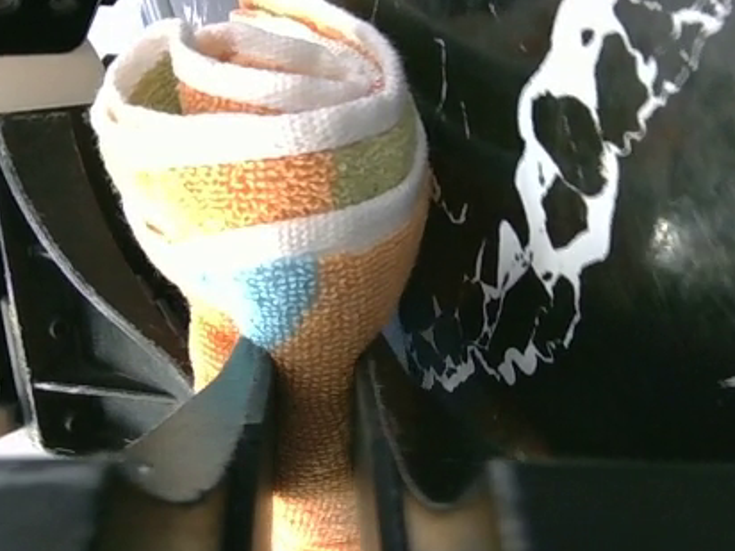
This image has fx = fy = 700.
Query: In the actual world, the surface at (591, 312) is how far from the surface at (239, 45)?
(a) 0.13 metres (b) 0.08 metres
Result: b
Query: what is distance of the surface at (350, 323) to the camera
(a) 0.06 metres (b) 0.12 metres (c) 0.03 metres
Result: b
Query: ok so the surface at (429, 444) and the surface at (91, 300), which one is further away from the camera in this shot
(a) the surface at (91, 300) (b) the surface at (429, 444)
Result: a
